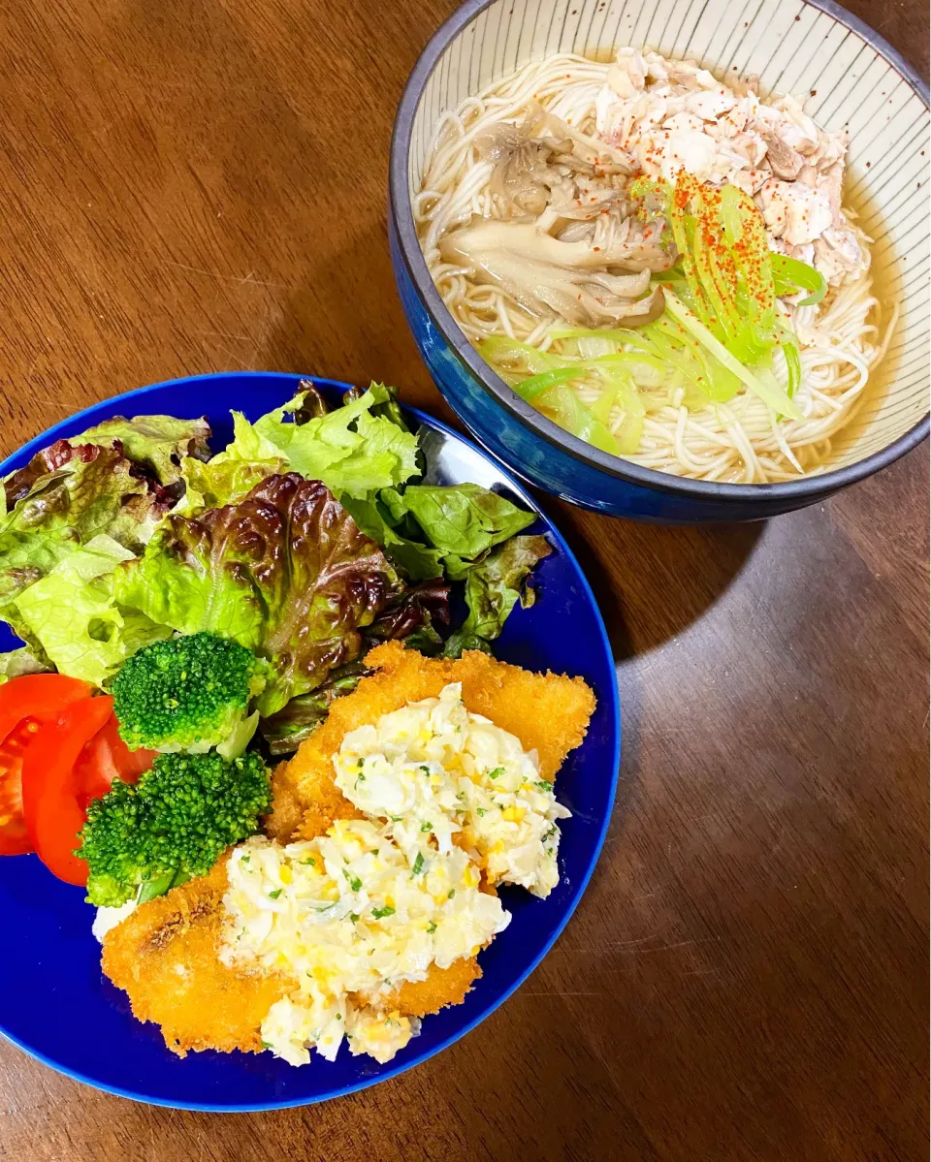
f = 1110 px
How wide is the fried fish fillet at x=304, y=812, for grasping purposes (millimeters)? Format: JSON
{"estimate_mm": 94}
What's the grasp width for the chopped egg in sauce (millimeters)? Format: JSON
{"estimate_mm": 58}
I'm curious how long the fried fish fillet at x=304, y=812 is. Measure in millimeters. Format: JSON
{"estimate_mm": 165}
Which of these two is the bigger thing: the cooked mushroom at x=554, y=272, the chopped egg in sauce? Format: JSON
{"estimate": "chopped egg in sauce"}
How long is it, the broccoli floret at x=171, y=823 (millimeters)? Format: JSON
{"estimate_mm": 65}
